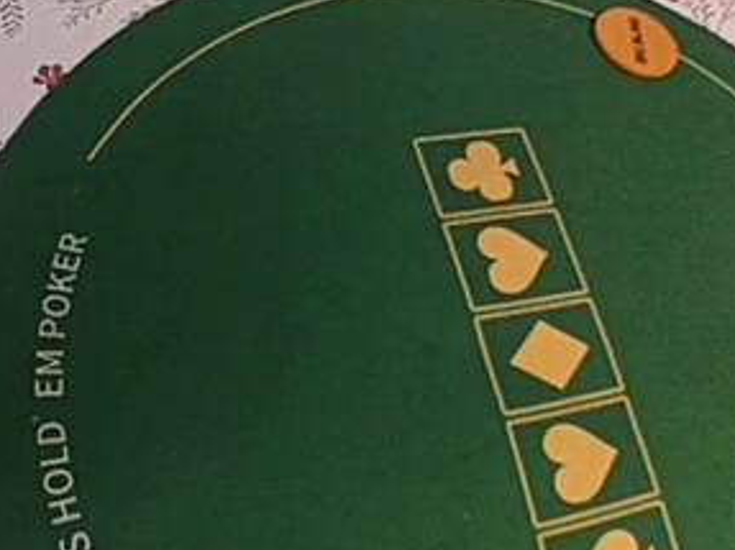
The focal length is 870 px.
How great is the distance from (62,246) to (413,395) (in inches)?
5.92

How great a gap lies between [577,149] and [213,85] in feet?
0.567

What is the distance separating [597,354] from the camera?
352mm

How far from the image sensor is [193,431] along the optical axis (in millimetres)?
308

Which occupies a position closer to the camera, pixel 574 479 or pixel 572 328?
pixel 574 479

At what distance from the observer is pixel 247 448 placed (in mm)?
309

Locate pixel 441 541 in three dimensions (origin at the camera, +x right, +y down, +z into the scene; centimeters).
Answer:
(2.8, 9.5, 30.4)

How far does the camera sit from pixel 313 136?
0.382 m

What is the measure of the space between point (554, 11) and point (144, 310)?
274mm

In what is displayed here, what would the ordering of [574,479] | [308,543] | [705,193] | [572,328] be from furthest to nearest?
[705,193] → [572,328] → [574,479] → [308,543]

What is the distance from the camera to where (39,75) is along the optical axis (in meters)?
0.376

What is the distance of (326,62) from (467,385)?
169mm

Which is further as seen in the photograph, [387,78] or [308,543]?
[387,78]

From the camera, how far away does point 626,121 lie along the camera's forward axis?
0.419 meters

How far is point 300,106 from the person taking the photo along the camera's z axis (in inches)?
15.30

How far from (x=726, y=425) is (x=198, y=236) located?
0.768ft

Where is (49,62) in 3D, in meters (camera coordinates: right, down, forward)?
(-0.148, -0.100, 0.381)

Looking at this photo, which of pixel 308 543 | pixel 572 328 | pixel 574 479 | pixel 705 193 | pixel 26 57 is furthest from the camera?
pixel 705 193

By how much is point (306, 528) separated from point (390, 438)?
0.152 ft

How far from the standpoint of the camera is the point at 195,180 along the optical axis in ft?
1.182

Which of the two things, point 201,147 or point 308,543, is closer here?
point 308,543

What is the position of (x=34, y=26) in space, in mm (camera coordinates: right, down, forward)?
(-160, -121, 390)

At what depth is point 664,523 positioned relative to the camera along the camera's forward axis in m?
0.321
